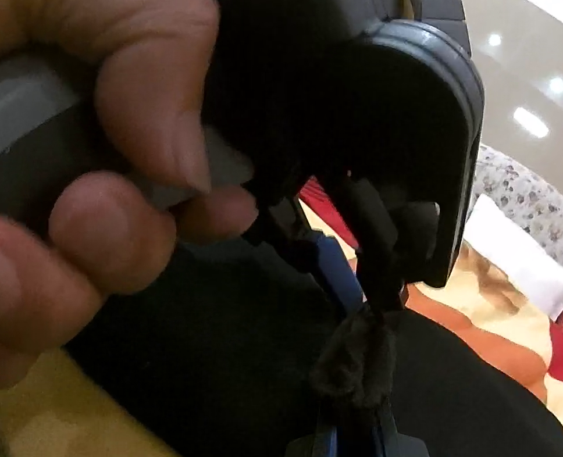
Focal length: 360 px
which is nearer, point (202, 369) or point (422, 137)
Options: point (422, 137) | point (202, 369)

point (422, 137)

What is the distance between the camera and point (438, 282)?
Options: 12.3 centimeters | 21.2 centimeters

12.3 centimeters

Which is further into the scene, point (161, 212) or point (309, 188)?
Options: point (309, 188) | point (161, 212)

point (309, 188)

